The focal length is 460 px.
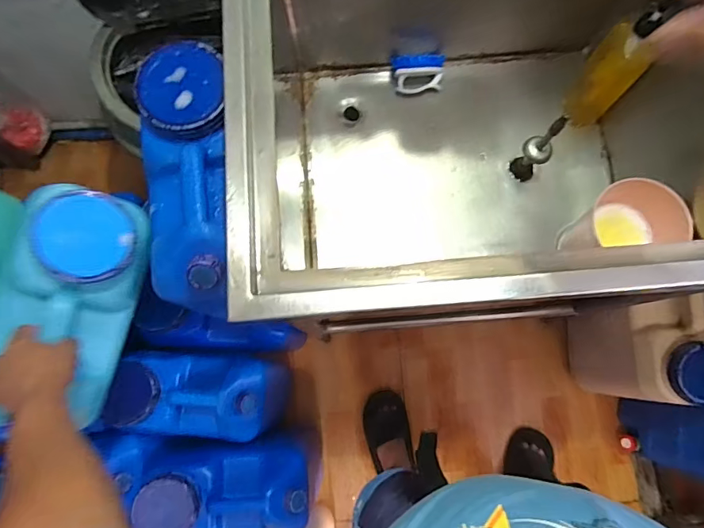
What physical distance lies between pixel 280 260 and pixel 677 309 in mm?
876

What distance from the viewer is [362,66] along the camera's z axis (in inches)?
39.91

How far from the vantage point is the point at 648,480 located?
1282 millimetres

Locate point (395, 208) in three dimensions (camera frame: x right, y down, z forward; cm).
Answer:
(9.0, -11.7, 95.5)

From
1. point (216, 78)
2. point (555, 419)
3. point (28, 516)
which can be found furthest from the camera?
point (555, 419)

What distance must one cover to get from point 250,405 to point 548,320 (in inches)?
35.50

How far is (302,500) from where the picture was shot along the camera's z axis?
882mm

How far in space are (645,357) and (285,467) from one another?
789 millimetres

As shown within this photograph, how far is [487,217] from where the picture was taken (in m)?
0.939

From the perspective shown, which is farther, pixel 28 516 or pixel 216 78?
pixel 216 78

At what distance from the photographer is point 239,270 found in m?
0.482

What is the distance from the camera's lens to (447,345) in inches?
53.28

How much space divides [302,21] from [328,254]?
444 millimetres

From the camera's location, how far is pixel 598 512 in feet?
1.105

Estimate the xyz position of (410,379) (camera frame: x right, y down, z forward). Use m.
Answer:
(0.172, 0.341, 1.353)

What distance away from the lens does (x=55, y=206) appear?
575 mm

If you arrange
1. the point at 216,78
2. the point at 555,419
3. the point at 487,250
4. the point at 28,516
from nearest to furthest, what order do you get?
the point at 28,516 < the point at 216,78 < the point at 487,250 < the point at 555,419

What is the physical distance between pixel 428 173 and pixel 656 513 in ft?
3.756

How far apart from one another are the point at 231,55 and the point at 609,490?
55.99 inches

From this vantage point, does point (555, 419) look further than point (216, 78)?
Yes

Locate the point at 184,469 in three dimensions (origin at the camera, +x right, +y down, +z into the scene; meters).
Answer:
(-0.336, 0.412, 0.916)

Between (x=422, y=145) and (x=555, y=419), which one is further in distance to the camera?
(x=555, y=419)

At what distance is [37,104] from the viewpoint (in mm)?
1363
